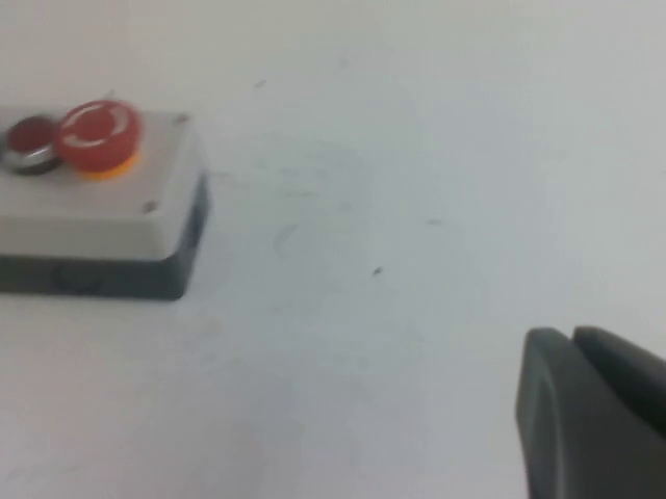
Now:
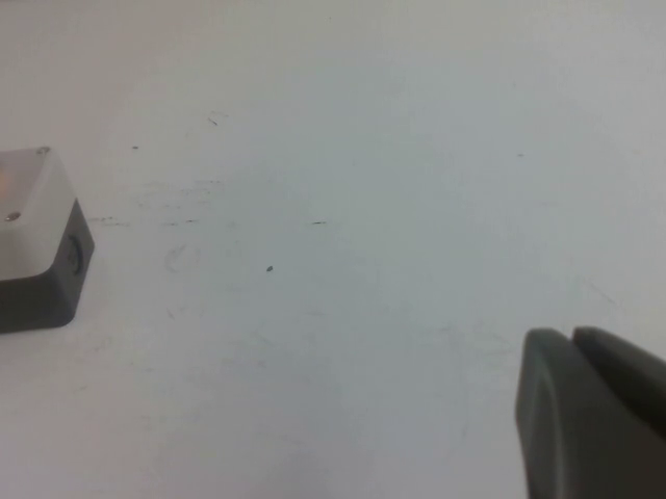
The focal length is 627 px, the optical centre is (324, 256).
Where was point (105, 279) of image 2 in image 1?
[218, 248]
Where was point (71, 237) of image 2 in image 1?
[193, 209]
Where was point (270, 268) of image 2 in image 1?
[376, 270]
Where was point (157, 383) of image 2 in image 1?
[261, 378]
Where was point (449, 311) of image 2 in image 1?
hidden
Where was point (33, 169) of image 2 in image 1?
[170, 149]
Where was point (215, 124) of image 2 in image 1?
[338, 72]
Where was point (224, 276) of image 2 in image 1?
[332, 269]
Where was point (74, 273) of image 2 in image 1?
[193, 247]
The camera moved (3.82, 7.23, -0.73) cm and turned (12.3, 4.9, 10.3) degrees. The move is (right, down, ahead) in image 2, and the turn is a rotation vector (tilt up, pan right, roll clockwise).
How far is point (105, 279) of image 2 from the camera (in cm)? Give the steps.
Same point in image 1: (218, 248)
Lens distortion: small
With the camera's turn undone = (218, 248) rotated by (-12.3, -4.9, -10.3) degrees = (171, 410)
Parallax in y = 410 - 279 = 131 px
Pixels from centre = 410 - 256 = 154 px
Depth = (focal length · move down - pixels from centre · move ahead) / parallax = (627 · 7.23 - 154 · (-0.73)) / 131 = (4533.21 - (-112.42)) / 131 = 4645.63 / 131 = 35.5 cm
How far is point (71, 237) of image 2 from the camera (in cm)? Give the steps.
Same point in image 1: (193, 209)
Lens distortion: small
With the camera's turn undone = (193, 209) rotated by (-12.3, -4.9, -10.3) degrees = (140, 374)
Parallax in y = 374 - 237 = 137 px
Pixels from centre = 374 - 256 = 118 px
Depth = (focal length · move down - pixels from centre · move ahead) / parallax = (627 · 7.23 - 118 · (-0.73)) / 137 = (4533.21 - (-86.14)) / 137 = 4619.35 / 137 = 33.7 cm
